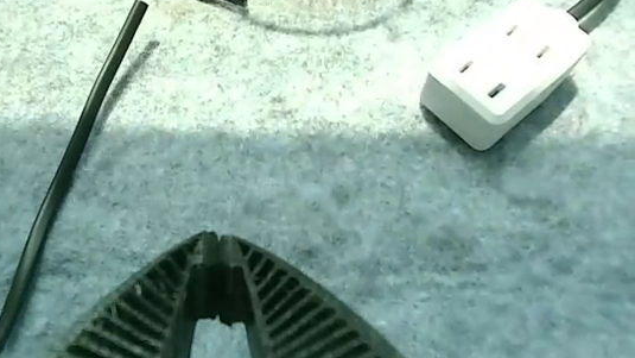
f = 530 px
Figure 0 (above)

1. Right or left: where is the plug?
Right.
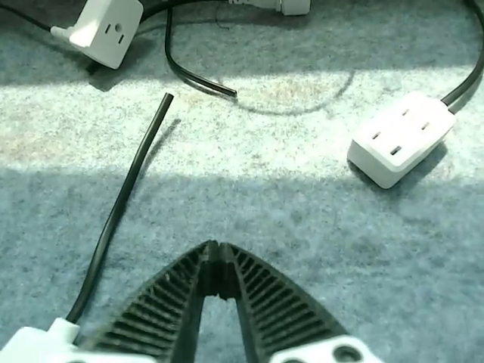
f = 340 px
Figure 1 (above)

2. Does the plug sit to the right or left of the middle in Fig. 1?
Right.
